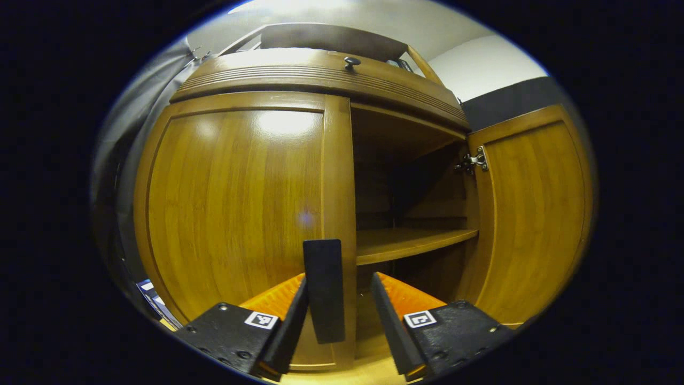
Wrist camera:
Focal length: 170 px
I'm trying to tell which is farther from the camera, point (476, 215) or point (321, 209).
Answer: point (476, 215)
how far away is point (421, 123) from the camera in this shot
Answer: 22.6 cm
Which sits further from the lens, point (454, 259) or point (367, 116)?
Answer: point (454, 259)
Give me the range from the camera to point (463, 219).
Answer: 28.9 cm
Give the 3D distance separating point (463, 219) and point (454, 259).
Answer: 10.6 cm
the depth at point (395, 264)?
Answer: 54.1 cm
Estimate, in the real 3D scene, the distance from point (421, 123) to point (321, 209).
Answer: 21.7 cm
